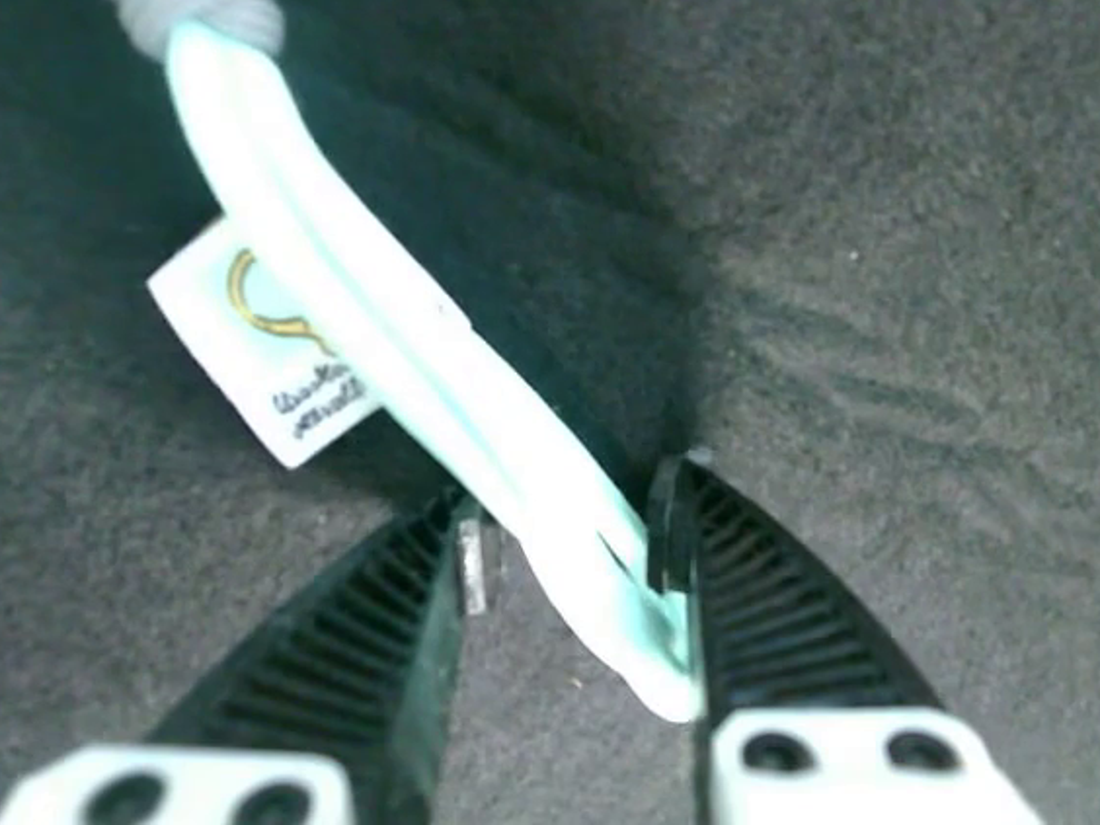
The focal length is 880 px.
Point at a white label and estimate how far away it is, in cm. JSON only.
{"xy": [283, 348], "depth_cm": 12.0}
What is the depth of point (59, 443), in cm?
12.3
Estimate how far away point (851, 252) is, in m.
0.140
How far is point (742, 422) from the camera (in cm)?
14.5
